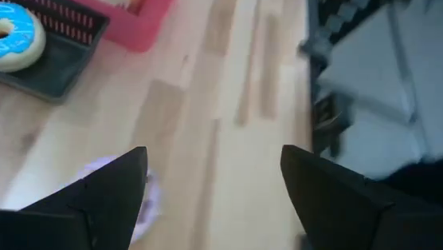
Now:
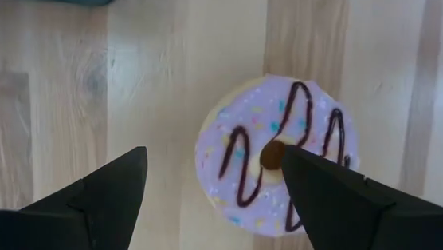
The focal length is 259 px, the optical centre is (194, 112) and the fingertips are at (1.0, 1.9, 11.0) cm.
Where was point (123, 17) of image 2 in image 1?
[61, 115]
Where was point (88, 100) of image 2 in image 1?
[19, 147]
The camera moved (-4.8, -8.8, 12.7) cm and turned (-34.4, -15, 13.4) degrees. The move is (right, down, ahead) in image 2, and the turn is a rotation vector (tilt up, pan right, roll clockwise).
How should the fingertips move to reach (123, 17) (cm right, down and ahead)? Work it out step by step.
Same point in image 1: (61, 115)
Lens distortion: small
With the camera's turn undone = (61, 115) rotated by (34.4, 15, -13.4) degrees = (111, -23)
Disparity in y = -23 − 17 = -40 px
Pixels from centre = -23 − 112 = -135 px
Depth = (focal length × move down − pixels from centre × move ahead) ÷ disparity = (259 × (-8.8) − (-135) × 12.7) ÷ (-40) = (-2279.2 − (-1714.5)) ÷ (-40) = -564.7 ÷ (-40) = 14.1 cm
Right of the camera = (x − centre x) × depth ÷ focal length = (123 − 194) × 14.1 ÷ 259 = -3.9 cm
Down from the camera = (y − centre y) × depth ÷ focal length = (17 − 112) × 14.1 ÷ 259 = -5.2 cm
From the fingertips = (right, down, depth) − fingertips = (-3.9, -5.2, 14.1) − (1.0, 1.9, 11.0) = (-4.9, -7.1, 3.1) cm
Between the fingers? no
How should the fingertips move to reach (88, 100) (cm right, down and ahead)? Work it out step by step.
Same point in image 1: (19, 147)
Lens distortion: small
With the camera's turn undone = (19, 147) rotated by (34.4, 15, -13.4) degrees = (92, 20)
Disparity in y = 20 − 100 = -80 px
Pixels from centre = 20 − 112 = -92 px
Depth = (focal length × move down − pixels from centre × move ahead) ÷ disparity = (259 × (-8.8) − (-92) × 12.7) ÷ (-80) = (-2279.2 − (-1168.4)) ÷ (-80) = -1110.8 ÷ (-80) = 13.9 cm
Right of the camera = (x − centre x) × depth ÷ focal length = (88 − 194) × 13.9 ÷ 259 = -5.7 cm
Down from the camera = (y − centre y) × depth ÷ focal length = (100 − 112) × 13.9 ÷ 259 = -0.6 cm
From the fingertips = (right, down, depth) − fingertips = (-5.7, -0.6, 13.9) − (1.0, 1.9, 11.0) = (-6.7, -2.5, 2.9) cm
Between the fingers? no
